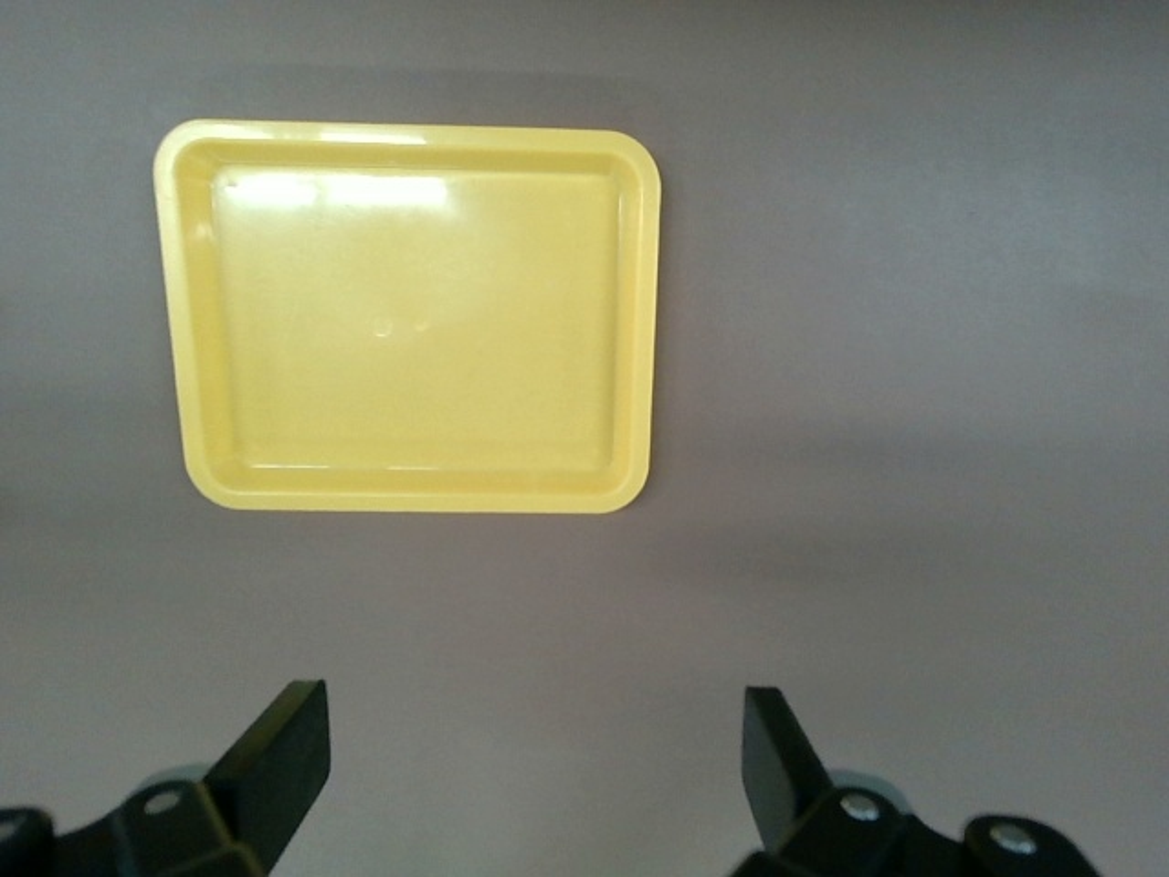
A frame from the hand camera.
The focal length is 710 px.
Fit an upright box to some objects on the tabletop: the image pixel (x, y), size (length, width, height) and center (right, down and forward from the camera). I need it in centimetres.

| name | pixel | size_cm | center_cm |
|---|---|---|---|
| yellow plastic tray | [362, 316] | [33.2, 26.4, 2.9] | [-11.8, -7.9, 50.3] |

